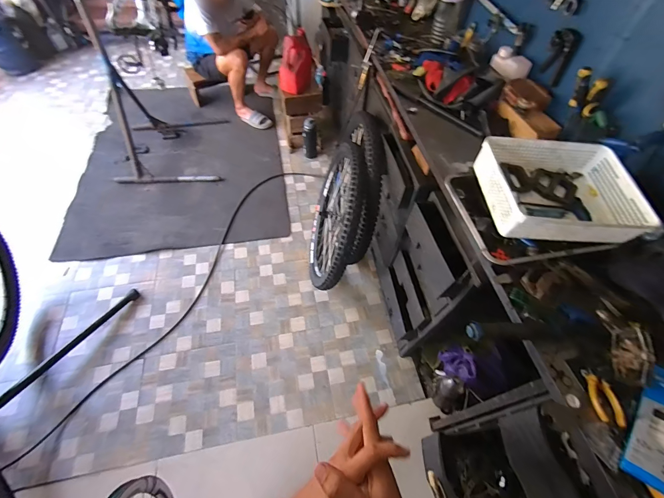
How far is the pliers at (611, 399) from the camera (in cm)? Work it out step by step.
Opposite edges: (591, 372), (619, 427)
True size parallel to the image plane ≈ 12.0 cm
Size in the image = √((619 - 591)² + (427 - 372)²) = 62 px
Focal length ≈ 320 px
Depth = focal length × true size / size in the image = 320 × 12.0 / 62 = 61.9 cm
